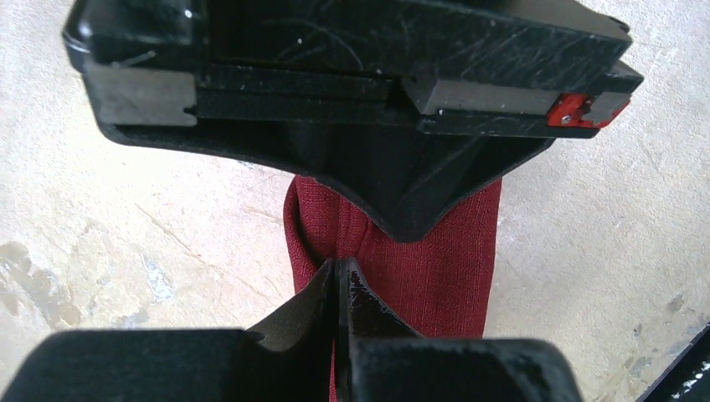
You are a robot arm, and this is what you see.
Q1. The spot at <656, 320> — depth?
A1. The depth is 167 mm.

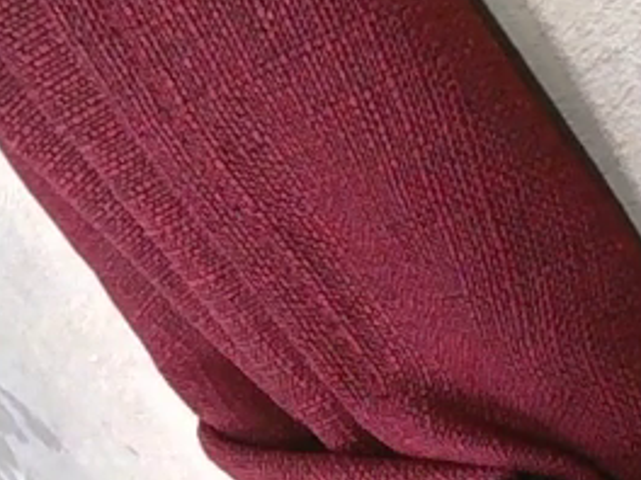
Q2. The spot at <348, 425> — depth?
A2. The depth is 163 mm.

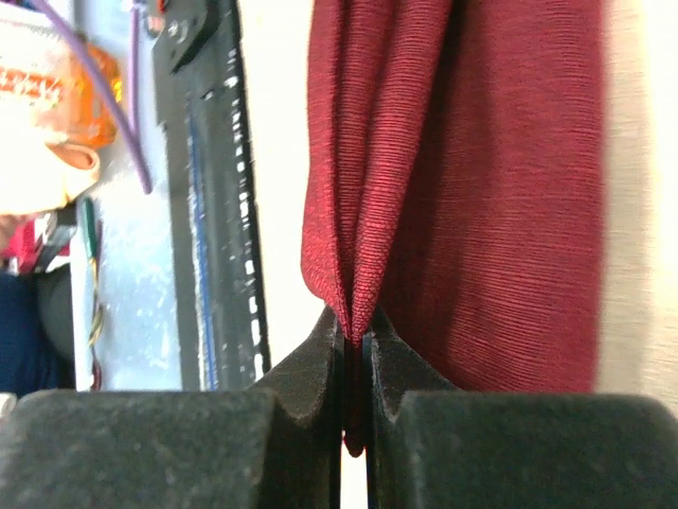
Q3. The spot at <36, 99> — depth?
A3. The depth is 419 mm.

